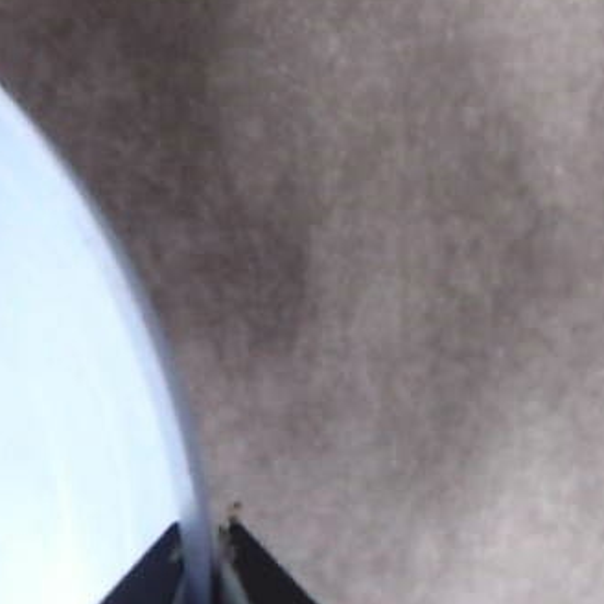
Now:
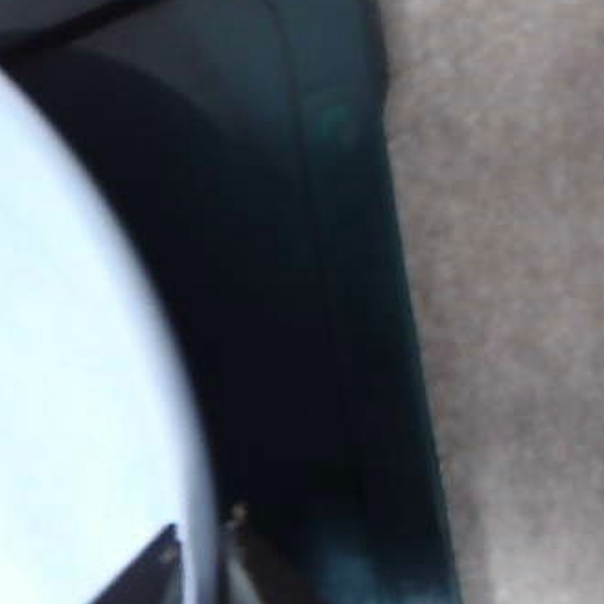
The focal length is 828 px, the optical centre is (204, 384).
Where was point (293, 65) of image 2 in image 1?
out of view
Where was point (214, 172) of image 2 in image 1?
out of view
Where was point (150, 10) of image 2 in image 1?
out of view
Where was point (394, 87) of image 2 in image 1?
out of view
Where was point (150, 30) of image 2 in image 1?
out of view
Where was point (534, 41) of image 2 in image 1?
out of view
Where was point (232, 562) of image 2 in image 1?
on the gripper
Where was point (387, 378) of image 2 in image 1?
out of view
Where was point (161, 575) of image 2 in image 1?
on the gripper
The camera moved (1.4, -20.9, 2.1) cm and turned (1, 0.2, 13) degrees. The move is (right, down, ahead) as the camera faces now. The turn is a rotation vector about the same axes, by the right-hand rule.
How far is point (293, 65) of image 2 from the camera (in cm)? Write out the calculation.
Match in image 1: out of view, so can't triangulate
Depth by eye ≈ 12.7 cm
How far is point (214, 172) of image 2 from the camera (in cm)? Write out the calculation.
Match in image 1: out of view, so can't triangulate
Depth by eye ≈ 13.8 cm
